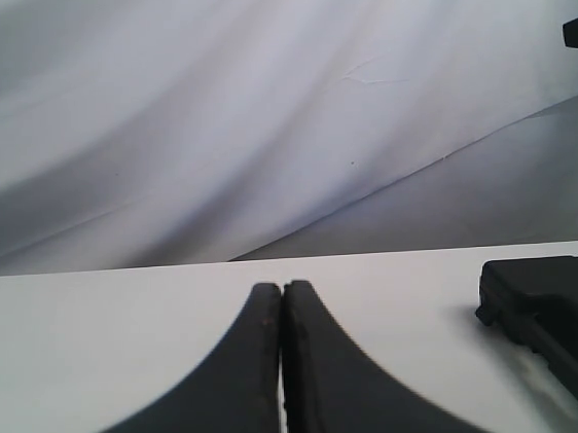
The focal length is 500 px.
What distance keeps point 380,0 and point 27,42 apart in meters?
0.606

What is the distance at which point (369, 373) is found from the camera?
0.078m

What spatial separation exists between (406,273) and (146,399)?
35.2 centimetres

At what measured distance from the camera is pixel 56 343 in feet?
1.776

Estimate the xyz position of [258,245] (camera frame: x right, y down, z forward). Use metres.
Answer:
(-0.060, 0.057, 1.006)

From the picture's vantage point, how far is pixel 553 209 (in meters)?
1.051

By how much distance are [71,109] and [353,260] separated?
565 millimetres

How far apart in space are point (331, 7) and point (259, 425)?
2.972 ft

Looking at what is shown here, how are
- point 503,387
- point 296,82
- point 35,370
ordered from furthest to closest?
point 296,82, point 35,370, point 503,387

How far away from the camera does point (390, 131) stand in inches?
37.63

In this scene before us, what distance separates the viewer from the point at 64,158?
905 mm

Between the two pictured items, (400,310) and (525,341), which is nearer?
(525,341)

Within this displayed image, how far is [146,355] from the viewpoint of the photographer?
511 mm

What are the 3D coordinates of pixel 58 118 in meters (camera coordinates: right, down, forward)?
(-0.407, -0.172, 0.885)

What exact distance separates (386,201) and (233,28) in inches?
17.04

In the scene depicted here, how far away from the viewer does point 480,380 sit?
0.460m

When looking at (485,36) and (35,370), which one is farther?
(485,36)

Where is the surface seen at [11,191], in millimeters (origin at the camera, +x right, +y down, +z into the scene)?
(-504, -45, 915)

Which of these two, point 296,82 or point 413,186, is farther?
point 413,186

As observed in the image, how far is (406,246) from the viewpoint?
1.047 m

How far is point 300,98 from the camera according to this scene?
916mm

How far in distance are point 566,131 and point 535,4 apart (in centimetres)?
24.6

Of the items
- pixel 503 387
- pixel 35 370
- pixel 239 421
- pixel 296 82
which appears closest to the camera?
pixel 239 421
